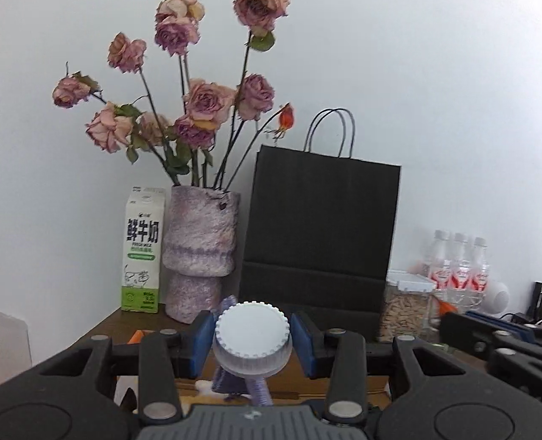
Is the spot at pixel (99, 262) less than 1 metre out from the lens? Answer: yes
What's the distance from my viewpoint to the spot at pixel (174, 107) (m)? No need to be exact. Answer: 0.62 metres
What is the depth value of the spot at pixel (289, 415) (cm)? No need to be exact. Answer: 6 centimetres
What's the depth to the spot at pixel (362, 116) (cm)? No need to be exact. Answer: 63 centimetres
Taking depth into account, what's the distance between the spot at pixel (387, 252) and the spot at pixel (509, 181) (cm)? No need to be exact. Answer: 46 centimetres
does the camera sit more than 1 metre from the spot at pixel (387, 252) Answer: no
